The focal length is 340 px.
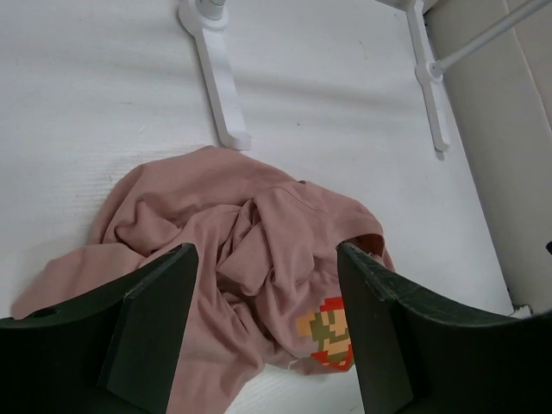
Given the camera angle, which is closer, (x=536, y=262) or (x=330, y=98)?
(x=330, y=98)

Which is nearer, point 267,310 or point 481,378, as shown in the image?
point 481,378

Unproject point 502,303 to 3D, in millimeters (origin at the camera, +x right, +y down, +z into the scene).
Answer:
(463, 189, 690)

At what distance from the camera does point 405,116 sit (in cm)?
65.4

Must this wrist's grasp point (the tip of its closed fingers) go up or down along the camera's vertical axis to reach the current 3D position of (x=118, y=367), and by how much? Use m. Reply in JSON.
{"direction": "down", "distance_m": 0.020}

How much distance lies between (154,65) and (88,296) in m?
0.37

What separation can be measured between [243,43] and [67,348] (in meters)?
0.49

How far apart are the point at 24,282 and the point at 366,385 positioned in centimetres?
29.4

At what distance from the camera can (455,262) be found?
63.0 centimetres

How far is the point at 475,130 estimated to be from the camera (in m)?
0.78

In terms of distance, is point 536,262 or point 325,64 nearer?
point 325,64

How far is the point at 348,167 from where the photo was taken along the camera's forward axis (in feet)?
1.74

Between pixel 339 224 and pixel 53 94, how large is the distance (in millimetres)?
339

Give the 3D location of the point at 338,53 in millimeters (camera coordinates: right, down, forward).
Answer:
(105, -275, 585)

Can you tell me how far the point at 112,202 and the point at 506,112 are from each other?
80.4 cm

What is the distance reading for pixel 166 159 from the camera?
0.33 m

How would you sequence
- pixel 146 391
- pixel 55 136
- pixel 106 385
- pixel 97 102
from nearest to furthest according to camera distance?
pixel 106 385
pixel 146 391
pixel 55 136
pixel 97 102

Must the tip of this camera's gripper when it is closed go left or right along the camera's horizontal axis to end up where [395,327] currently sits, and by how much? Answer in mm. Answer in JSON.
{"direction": "right", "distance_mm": 33}

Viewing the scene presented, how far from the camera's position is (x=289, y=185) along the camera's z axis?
0.38m

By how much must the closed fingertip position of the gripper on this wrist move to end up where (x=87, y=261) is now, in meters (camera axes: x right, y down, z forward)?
(-0.148, 0.024, 0.120)

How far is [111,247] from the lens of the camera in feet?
0.90

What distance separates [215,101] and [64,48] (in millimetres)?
160

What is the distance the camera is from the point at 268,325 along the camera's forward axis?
337mm

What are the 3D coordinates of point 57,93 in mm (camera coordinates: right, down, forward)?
(-215, -115, 325)

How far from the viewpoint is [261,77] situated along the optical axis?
47.5cm

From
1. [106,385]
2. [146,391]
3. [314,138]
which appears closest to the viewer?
[106,385]

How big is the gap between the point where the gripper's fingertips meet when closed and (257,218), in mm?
204
